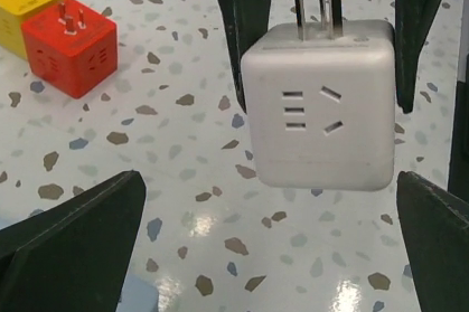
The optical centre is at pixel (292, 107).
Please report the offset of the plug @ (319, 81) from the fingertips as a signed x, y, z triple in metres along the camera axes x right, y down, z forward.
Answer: (0.018, -0.034, 0.006)
